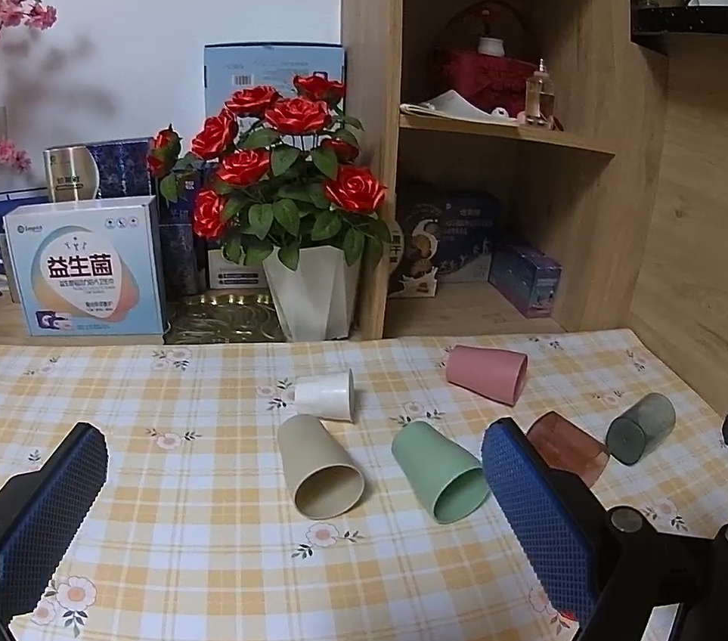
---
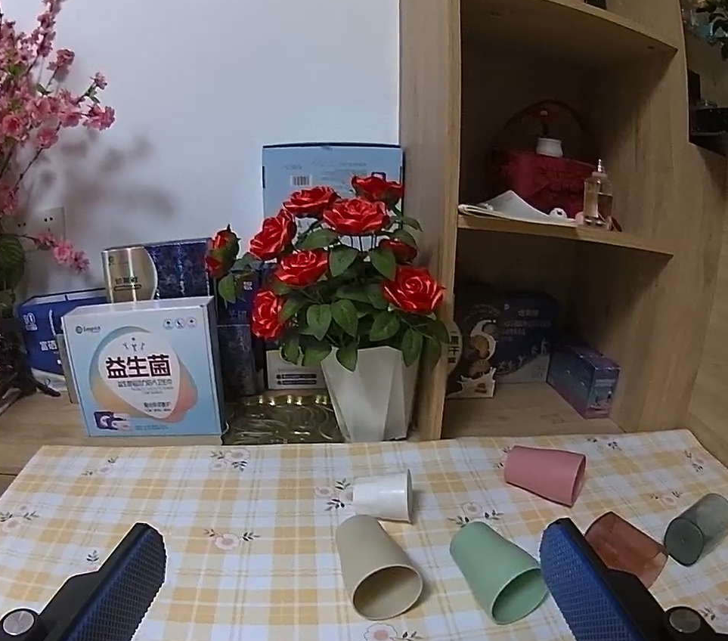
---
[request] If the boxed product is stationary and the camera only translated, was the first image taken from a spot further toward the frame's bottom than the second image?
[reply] yes
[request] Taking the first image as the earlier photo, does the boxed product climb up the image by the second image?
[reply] no
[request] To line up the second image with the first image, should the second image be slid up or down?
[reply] up
